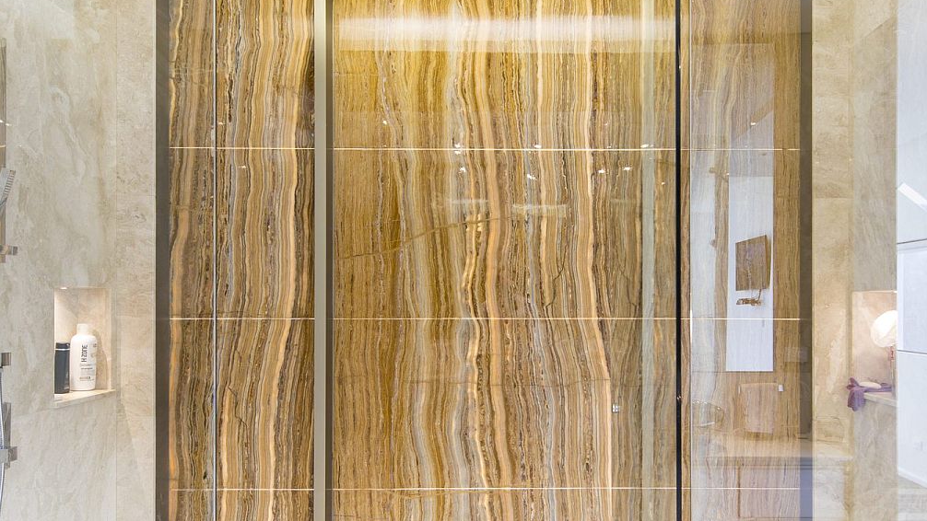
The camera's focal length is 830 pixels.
distance camera the recessed wall niche near 67,328
Report lengths in metres.

2.20

Okay, and how long is the recessed wall niche near 67,328? Report lengths in metres.

0.30

Range to the vertical metal trim strip near 322,335? Report lengths in metres.

3.00

